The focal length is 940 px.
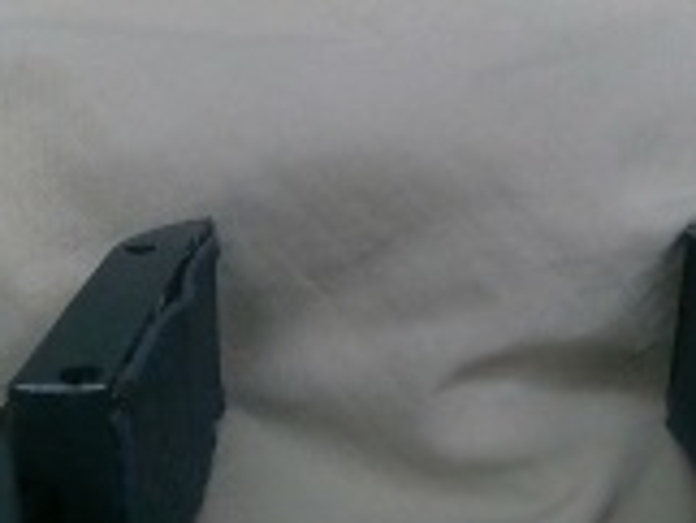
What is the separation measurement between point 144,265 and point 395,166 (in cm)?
2.8

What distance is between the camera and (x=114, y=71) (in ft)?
0.33

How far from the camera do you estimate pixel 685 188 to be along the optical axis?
0.10 meters

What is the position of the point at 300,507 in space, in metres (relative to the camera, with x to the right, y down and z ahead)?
(-0.004, 0.023, 0.090)

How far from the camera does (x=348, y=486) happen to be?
0.298ft

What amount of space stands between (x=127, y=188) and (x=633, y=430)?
0.06 metres

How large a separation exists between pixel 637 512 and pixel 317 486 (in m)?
0.03

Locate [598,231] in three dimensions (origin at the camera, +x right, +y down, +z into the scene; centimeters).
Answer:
(2.6, -0.3, 9.7)

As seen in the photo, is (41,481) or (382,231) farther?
(382,231)

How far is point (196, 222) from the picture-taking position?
9.3cm

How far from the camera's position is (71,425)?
2.64 inches

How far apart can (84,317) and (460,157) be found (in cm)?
4.2

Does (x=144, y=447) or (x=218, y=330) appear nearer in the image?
(x=144, y=447)

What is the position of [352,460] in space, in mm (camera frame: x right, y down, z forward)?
(0, 19, 92)

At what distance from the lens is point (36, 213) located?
0.10 m

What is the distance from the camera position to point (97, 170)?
0.10 m

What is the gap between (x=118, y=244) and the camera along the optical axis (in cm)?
8.9

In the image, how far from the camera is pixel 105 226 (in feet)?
0.32

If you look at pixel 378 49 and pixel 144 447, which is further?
pixel 378 49
